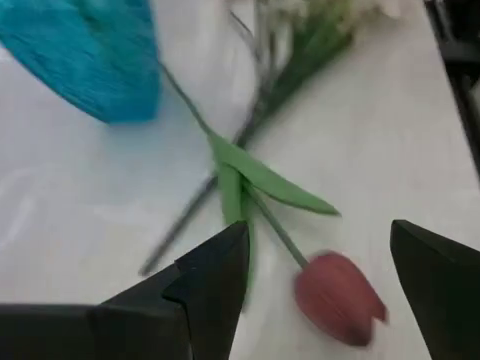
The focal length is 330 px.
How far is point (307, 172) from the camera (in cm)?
21.8
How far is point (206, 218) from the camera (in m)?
0.201
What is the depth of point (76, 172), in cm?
21.8
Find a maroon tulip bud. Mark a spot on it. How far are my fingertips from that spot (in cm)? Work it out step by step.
Where the fingertips would meet: pixel (318, 240), depth ≈ 11.0 cm
Maroon tulip bud: pixel (338, 298), depth ≈ 14.3 cm
Ahead = object depth − fingertip depth = 14.3 − 11.0 = 3.3 cm
Right of the fingertips ≈ 1.2 cm
Down from the fingertips ≈ 3.2 cm
Total distance = √(ahead² + right² + down²) = √(3.3² + 1.2² + 3.2²) = 4.8 cm
